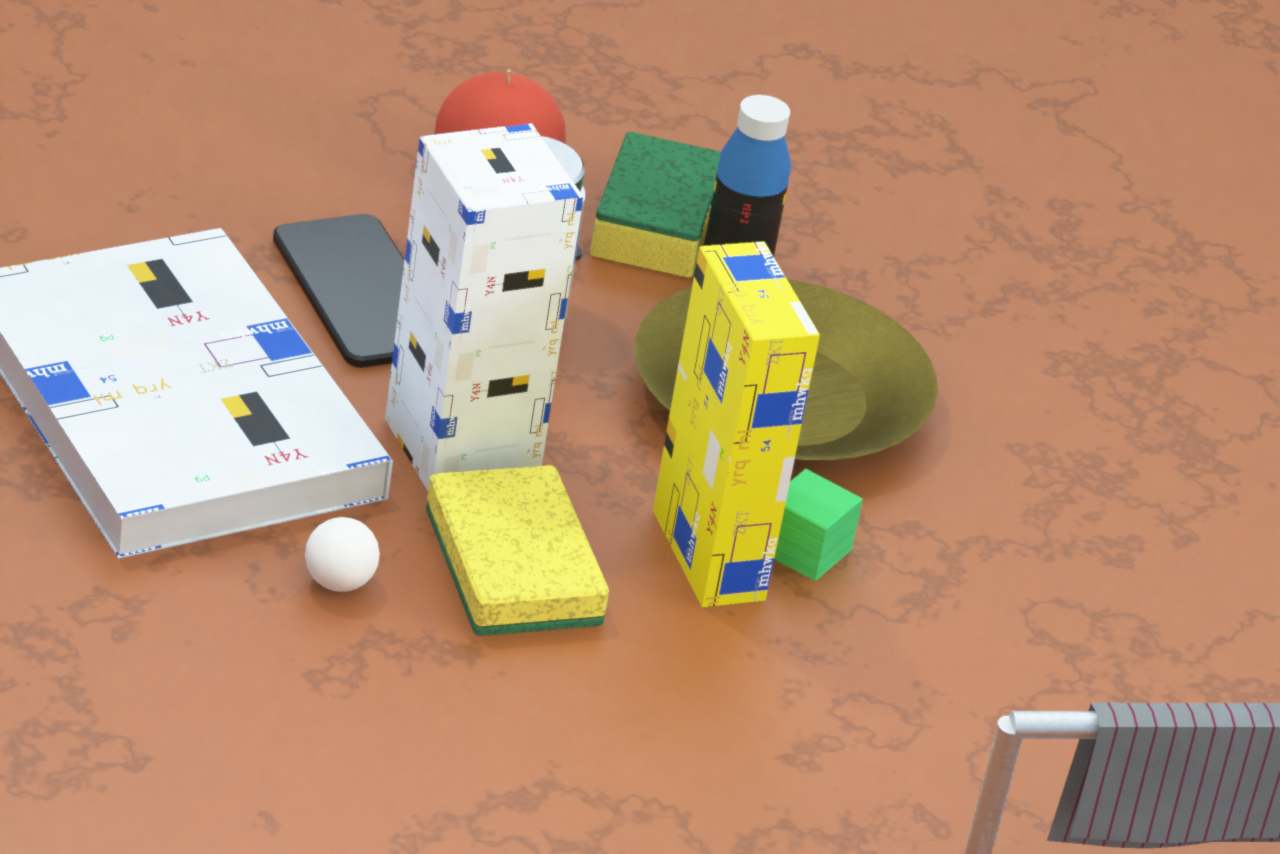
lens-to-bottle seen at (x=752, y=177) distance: 2.3 m
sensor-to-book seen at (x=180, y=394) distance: 2.1 m
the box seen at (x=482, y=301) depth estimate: 2.1 m
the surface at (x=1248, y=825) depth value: 1.8 m
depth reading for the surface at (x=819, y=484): 2.1 m
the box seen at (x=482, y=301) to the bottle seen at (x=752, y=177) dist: 0.3 m
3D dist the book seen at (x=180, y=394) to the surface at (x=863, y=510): 0.4 m
